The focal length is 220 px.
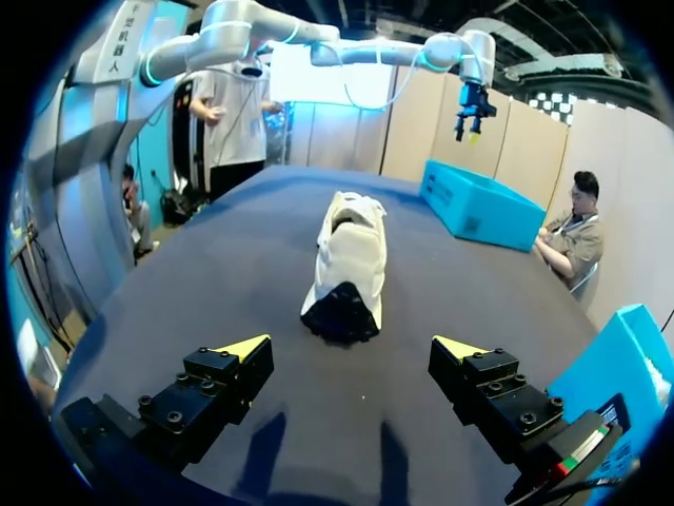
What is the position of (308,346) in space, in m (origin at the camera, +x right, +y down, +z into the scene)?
(-0.046, 0.091, 0.217)

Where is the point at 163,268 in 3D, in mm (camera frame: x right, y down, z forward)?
(-311, 15, 269)

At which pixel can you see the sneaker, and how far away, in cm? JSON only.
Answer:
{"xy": [347, 265], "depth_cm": 18.7}

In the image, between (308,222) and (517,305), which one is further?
(308,222)

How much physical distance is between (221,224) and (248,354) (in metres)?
0.42

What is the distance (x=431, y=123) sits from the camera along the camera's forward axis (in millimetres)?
1876

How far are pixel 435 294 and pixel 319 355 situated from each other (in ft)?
0.64

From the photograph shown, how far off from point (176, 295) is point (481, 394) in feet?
1.10

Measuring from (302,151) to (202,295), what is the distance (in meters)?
2.10

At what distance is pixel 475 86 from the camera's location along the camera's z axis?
1.313ft

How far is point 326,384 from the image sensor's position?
18.3 cm

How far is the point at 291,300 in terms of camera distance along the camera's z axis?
0.882 feet

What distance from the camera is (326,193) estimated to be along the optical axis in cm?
65.0

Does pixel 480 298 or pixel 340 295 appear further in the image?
pixel 480 298

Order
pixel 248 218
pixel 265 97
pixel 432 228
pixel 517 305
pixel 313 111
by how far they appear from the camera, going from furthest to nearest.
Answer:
pixel 313 111 > pixel 265 97 > pixel 432 228 > pixel 248 218 > pixel 517 305

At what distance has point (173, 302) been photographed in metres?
0.22

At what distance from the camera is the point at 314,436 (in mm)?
138

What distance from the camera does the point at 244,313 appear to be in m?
0.24
